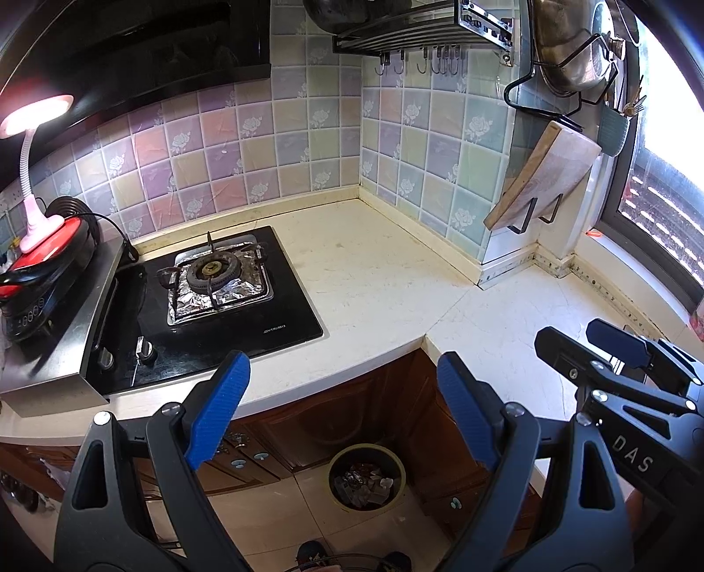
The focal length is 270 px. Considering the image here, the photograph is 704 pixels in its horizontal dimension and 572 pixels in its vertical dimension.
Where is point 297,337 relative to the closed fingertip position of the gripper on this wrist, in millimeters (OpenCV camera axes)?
(-79, 60, 309)

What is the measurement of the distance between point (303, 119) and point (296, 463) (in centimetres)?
105.7

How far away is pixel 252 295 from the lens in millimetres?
502

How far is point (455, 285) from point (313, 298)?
0.30 m

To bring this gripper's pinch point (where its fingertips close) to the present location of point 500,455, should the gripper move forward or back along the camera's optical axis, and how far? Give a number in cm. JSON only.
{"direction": "back", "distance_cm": 7.3}

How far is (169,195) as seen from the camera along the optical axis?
0.62 meters

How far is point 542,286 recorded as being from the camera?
21.80 inches

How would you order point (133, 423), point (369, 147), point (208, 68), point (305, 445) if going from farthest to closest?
point (369, 147) → point (305, 445) → point (208, 68) → point (133, 423)

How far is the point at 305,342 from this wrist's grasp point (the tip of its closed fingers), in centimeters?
32.2

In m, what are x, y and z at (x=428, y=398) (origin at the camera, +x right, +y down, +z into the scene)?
(0.174, 0.249, 0.515)

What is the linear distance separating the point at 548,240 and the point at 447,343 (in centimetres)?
47.3

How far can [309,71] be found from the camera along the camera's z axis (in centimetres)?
60.1

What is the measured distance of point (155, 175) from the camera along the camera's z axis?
22.62 inches

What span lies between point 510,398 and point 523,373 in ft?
0.21

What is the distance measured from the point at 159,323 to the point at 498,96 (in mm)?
774

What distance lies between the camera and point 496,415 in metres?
0.07

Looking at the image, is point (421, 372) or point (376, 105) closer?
point (421, 372)

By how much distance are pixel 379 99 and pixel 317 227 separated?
1.361ft

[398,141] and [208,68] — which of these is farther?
[398,141]

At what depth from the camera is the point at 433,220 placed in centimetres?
63.1

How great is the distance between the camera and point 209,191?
0.68m

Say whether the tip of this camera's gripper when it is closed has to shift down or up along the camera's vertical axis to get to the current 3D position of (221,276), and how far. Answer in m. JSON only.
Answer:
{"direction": "up", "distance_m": 0.042}

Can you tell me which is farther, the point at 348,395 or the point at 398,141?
the point at 398,141

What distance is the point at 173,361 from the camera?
0.39 meters

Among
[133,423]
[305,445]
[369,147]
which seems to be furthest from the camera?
[369,147]

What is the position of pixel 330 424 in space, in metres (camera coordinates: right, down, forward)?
(-0.037, 0.349, 0.594)

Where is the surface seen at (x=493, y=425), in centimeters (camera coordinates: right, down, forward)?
(4.6, 4.5, 6.7)
